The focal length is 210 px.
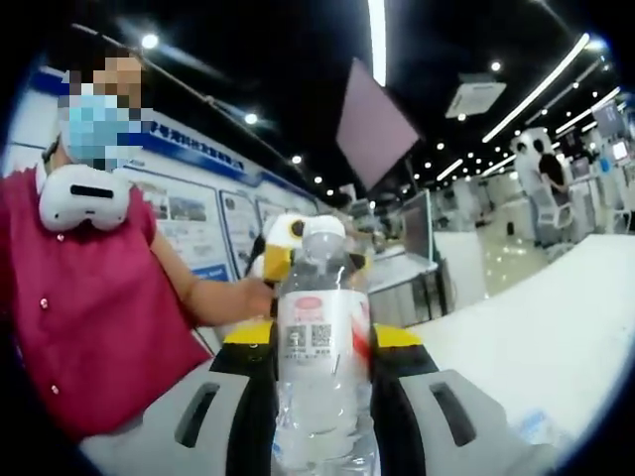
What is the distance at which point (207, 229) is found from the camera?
5.715 ft

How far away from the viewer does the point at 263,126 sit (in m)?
2.628

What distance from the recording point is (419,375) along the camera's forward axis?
5.6 cm

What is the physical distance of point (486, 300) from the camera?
0.476 m

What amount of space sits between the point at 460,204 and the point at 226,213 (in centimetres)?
504.8

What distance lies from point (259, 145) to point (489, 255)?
456.5cm

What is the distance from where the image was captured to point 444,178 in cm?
461.6

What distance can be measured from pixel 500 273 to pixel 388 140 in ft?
10.262

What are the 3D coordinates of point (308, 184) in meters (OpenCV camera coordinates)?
(-0.316, -1.145, 4.803)

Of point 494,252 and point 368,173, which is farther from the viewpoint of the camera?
point 494,252

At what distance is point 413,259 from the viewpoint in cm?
79.6

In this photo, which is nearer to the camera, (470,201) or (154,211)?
(154,211)

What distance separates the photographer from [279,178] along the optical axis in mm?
3842

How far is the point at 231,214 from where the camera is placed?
218.1cm

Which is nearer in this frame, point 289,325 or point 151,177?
point 289,325

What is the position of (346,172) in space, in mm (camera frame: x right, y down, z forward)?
(578, -1437, 4706)

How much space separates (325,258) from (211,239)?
6.384 feet

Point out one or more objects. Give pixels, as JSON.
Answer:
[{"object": "taller clear water bottle", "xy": [323, 347]}]
